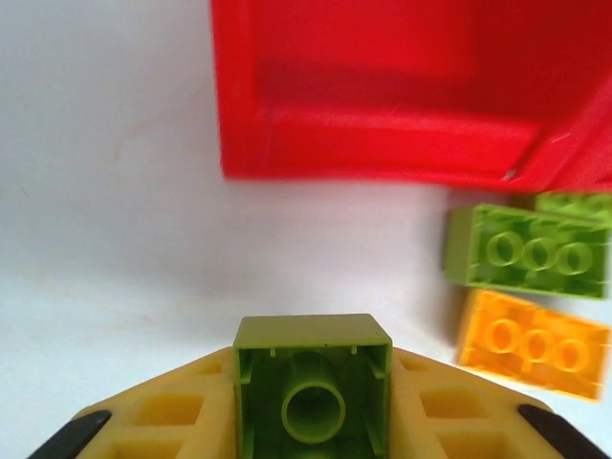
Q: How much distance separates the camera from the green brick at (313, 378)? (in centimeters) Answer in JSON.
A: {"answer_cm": 7.3}
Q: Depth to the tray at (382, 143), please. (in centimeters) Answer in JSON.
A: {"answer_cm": 12.3}
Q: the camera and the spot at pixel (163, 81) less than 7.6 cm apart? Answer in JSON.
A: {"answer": false}
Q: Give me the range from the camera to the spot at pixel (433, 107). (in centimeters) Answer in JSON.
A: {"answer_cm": 16.6}
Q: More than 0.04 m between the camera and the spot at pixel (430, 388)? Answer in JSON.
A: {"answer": true}
